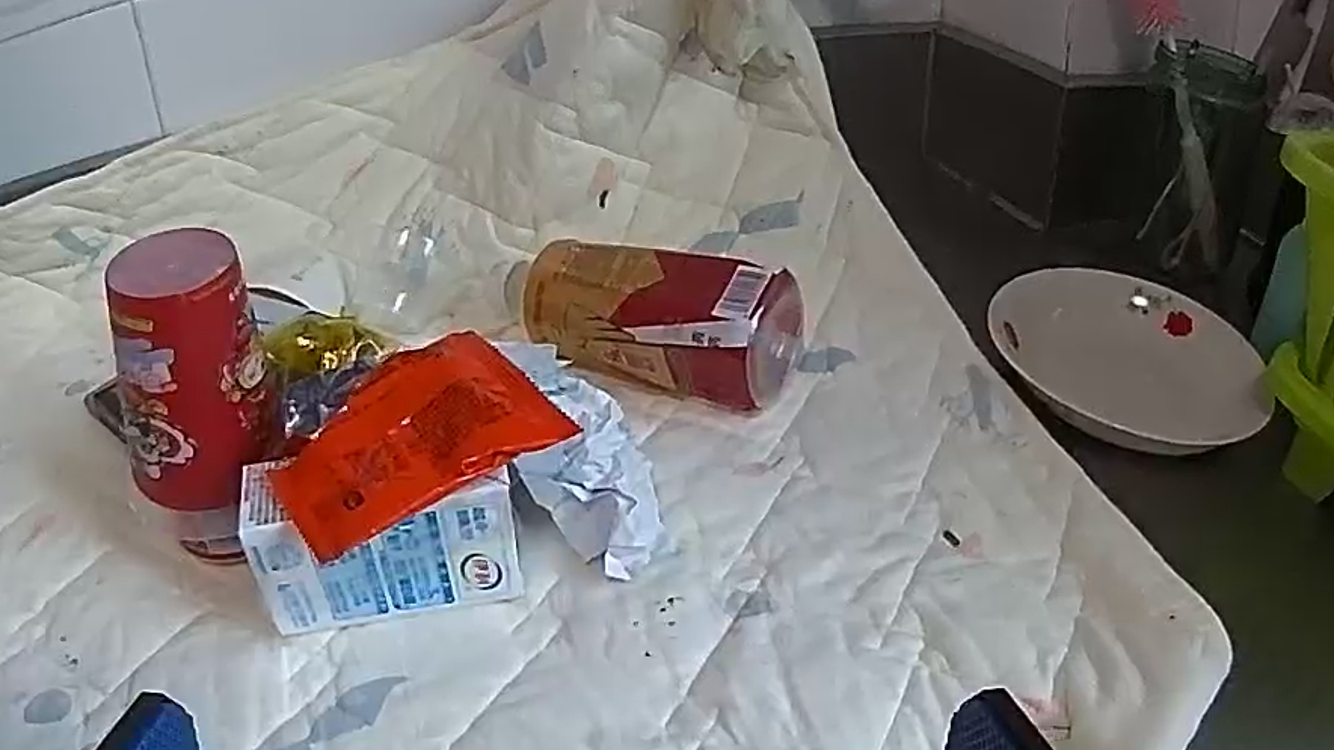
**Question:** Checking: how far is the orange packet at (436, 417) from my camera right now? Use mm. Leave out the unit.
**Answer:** 357

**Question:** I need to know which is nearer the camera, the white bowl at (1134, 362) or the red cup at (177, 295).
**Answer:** red cup

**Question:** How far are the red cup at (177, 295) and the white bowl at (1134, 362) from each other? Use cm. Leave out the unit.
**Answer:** 51.9

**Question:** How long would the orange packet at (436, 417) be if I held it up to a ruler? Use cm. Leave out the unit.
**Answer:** 10.8

